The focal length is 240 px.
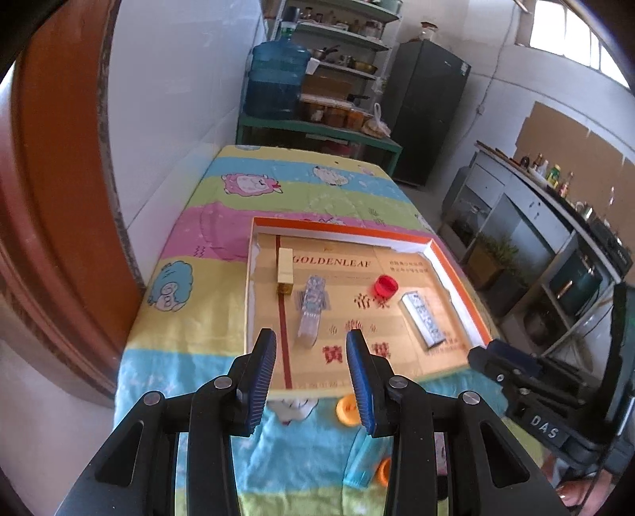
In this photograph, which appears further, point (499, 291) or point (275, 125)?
point (499, 291)

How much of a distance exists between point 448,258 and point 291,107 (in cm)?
97.3

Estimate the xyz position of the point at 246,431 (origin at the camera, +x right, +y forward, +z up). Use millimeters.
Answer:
(-21, 65, -51)

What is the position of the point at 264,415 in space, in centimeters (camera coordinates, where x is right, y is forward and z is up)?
(-4.1, 17.9, -12.1)

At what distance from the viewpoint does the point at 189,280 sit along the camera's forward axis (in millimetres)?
259

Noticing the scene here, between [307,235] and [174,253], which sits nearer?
[174,253]

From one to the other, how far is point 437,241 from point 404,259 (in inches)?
5.64

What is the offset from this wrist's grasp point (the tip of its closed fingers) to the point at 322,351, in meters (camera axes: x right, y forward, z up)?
(0.010, 0.105, -0.044)

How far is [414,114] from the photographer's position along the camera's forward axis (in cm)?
170.1

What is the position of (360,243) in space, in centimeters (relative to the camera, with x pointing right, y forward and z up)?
(7.3, 37.2, 4.5)

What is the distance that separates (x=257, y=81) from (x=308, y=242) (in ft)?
3.173

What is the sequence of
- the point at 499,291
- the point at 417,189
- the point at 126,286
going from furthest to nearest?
1. the point at 417,189
2. the point at 499,291
3. the point at 126,286

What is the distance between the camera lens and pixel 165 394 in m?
0.166

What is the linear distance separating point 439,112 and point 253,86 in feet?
5.821

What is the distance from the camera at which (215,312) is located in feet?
0.785

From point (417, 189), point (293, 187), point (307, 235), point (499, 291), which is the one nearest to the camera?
point (307, 235)

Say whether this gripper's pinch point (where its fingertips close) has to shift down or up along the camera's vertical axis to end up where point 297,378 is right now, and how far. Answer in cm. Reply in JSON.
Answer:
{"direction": "down", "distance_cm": 6.3}

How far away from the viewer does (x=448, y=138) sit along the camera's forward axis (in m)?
1.945

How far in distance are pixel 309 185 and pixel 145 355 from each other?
1.436 ft

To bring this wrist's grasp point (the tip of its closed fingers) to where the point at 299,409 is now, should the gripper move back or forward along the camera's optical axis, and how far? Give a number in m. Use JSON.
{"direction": "forward", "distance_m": 0.059}

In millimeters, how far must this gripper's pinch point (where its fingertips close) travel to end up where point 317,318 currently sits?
109

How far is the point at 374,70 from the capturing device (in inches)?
60.75

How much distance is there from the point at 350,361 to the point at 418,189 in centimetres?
257.5

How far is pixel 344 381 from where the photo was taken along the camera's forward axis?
217 millimetres

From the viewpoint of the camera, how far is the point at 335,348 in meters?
0.241

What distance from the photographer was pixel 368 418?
0.229 feet

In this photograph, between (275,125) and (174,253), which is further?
(275,125)
